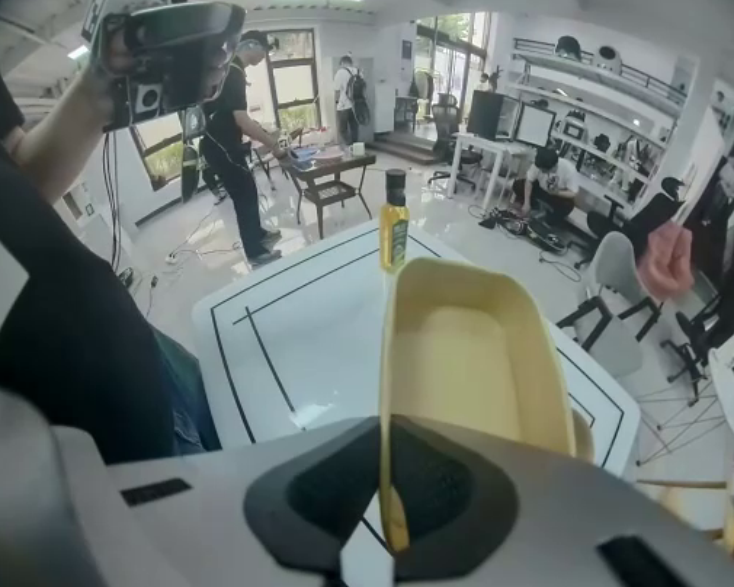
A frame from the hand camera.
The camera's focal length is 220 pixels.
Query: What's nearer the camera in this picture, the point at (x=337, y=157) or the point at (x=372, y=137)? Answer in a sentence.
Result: In the comparison between the point at (x=337, y=157) and the point at (x=372, y=137), the closer to the camera is the point at (x=337, y=157).
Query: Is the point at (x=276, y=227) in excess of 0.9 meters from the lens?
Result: yes
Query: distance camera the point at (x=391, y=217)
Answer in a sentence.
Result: The camera sees the point at (x=391, y=217) at a depth of 0.39 meters.
